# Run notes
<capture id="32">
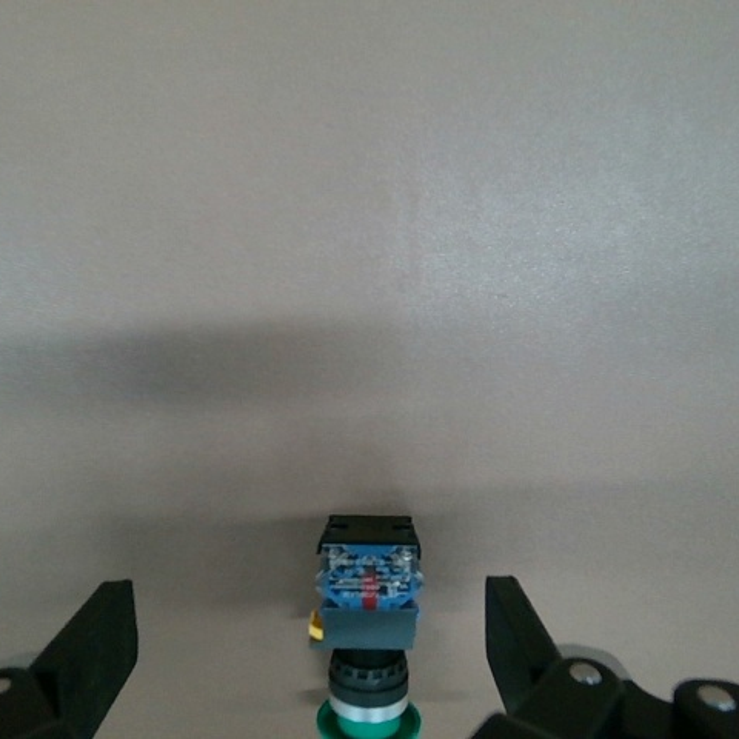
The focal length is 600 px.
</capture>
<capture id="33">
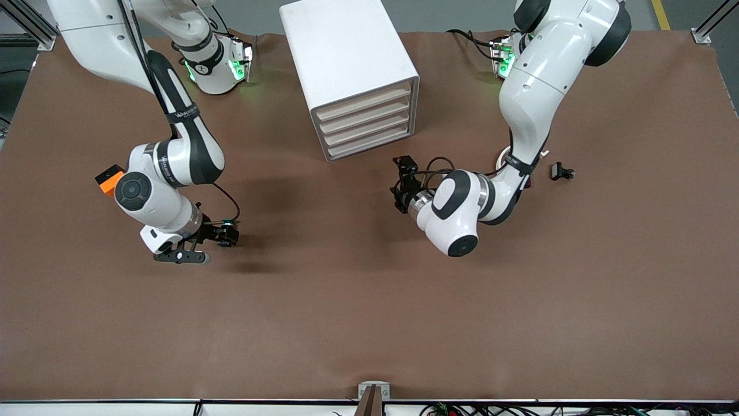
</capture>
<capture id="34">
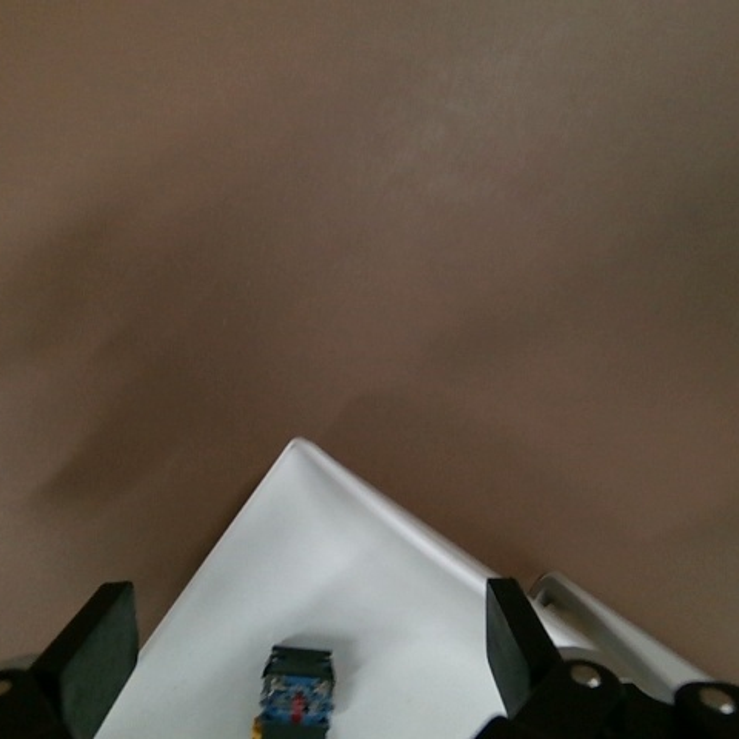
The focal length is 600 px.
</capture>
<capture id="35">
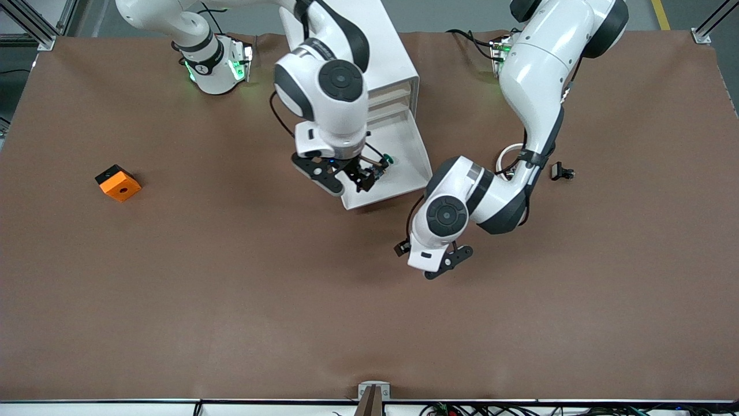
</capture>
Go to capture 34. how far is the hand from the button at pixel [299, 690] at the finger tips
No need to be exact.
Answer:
The button at pixel [299, 690] is located 0.23 meters from the end effector's fingertips.
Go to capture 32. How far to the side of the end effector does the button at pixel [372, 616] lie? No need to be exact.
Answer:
Laterally, the button at pixel [372, 616] lies away from the gripper tips by 0.02 meters to the right.
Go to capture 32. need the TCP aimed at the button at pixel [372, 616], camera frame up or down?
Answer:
To line up on the button at pixel [372, 616], the camera view shows the gripper should go down.
